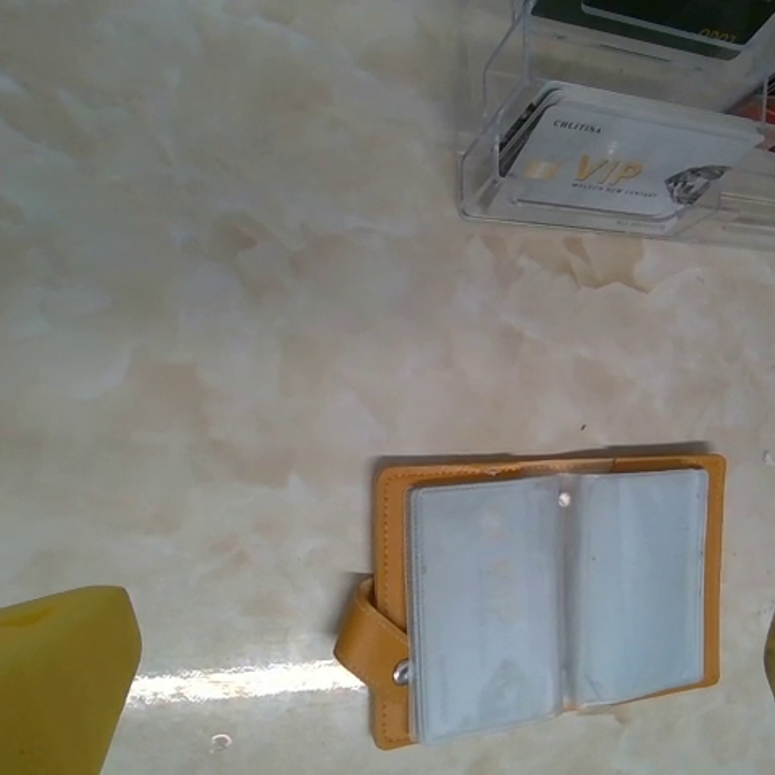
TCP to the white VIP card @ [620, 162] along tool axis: 173 millimeters
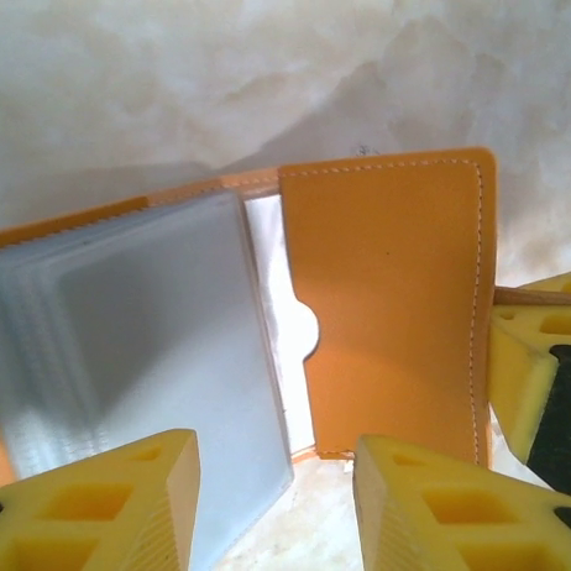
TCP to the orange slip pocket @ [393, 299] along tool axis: 55 millimeters
